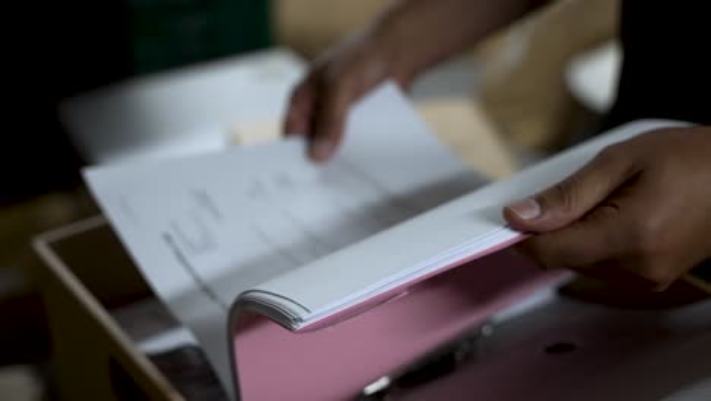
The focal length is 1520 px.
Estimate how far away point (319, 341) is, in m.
0.742
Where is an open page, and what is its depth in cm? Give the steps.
Location: (418, 245)
Endpoints: (245, 306), (676, 123)
Size in the image = √((676 − 245)² + (306 − 123)²) = 468 px
Real size ≈ 21.1 cm
Depth = focal length × real size / size in the image = 1520 × 21.1 / 468 = 68.5 cm
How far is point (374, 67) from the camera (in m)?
0.974
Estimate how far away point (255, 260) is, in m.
0.817
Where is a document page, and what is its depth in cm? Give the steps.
Location: (271, 208)
Endpoints: (131, 254), (447, 151)
Size in the image = √((447 − 131)² + (254 − 151)²) = 332 px
Real size ≈ 18.9 cm
Depth = focal length × real size / size in the image = 1520 × 18.9 / 332 = 86.5 cm
